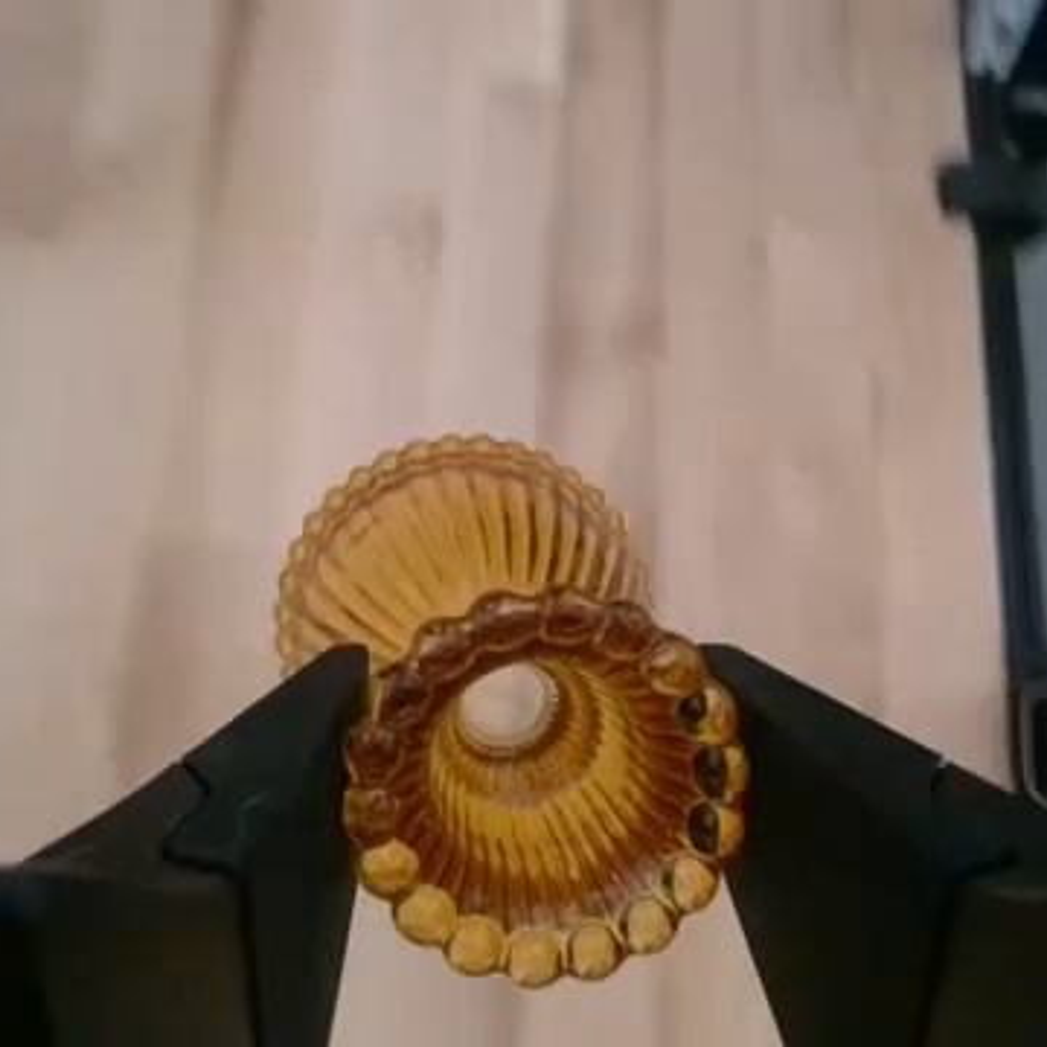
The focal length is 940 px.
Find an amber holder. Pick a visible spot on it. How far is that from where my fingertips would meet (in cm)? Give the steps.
Where the fingertips would meet: pixel (536, 697), depth ≈ 11.0 cm
Amber holder: pixel (516, 763), depth ≈ 10.3 cm
Forward = object depth − fingertip depth = 10.3 − 11.0 = -0.7 cm
Right of the fingertips ≈ -0.3 cm
Down from the fingertips ≈ 0.6 cm
Straight-line distance = √(forward² + right² + down²) = √((-0.7)² + (-0.3)² + 0.6²) = 1.0 cm
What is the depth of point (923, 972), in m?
0.062
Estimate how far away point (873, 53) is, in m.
0.438
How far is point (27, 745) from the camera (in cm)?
30.2
